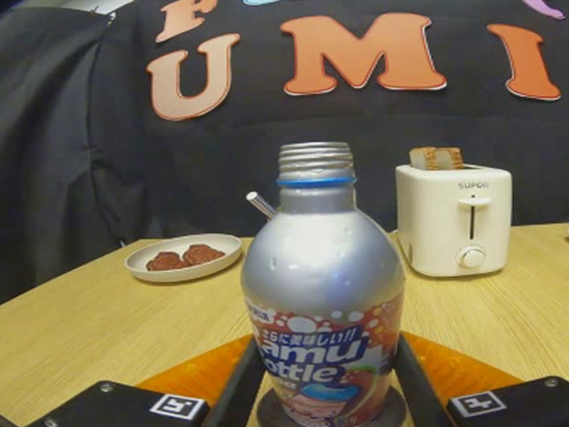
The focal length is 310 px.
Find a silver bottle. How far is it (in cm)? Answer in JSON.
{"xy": [322, 280], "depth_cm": 10.0}
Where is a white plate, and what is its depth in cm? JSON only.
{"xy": [220, 242], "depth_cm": 58.7}
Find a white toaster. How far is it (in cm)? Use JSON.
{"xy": [452, 202], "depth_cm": 35.4}
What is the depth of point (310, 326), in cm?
10.2
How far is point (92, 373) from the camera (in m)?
0.21
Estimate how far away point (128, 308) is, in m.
0.36
